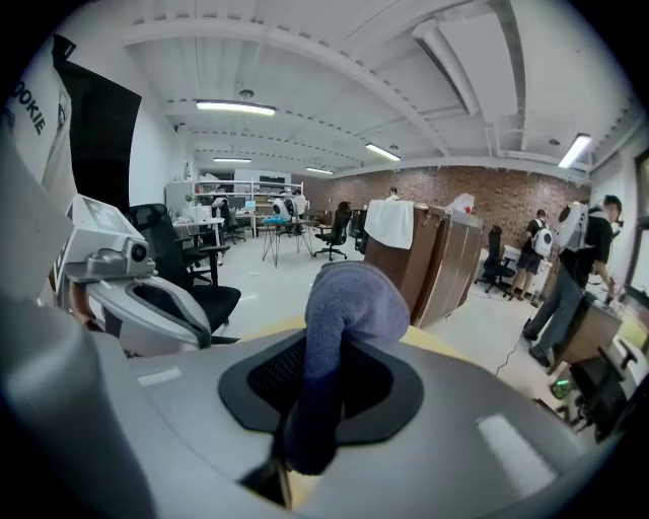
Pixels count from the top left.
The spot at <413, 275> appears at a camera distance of 0.8 metres.
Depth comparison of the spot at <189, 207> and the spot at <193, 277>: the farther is the spot at <189, 207>.
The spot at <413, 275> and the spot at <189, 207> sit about 3.0 metres from each other.
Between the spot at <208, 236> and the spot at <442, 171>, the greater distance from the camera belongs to the spot at <442, 171>.
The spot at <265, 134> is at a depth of 3.2 metres.
